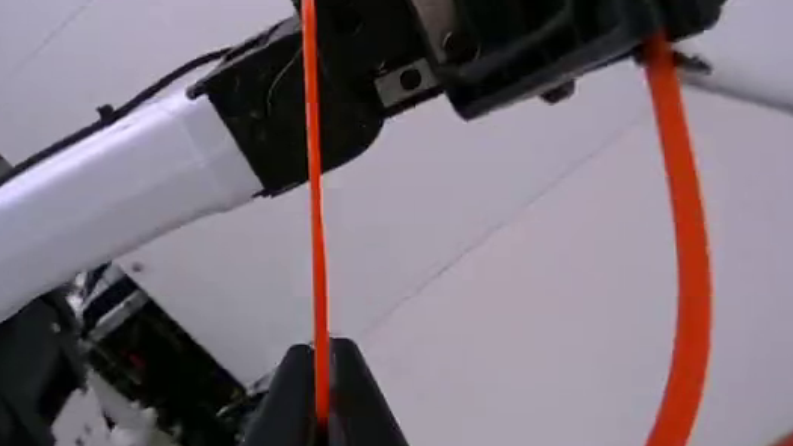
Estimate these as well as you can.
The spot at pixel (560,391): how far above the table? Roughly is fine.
Its height is 0 mm.
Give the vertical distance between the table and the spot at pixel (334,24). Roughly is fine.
It's 439 mm up.
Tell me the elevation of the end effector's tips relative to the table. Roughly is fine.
The tips are 407 mm up.
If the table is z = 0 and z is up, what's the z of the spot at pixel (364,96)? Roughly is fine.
It's 419 mm up.
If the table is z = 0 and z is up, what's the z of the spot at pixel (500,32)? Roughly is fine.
Its height is 422 mm.
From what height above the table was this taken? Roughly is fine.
It's 457 mm up.
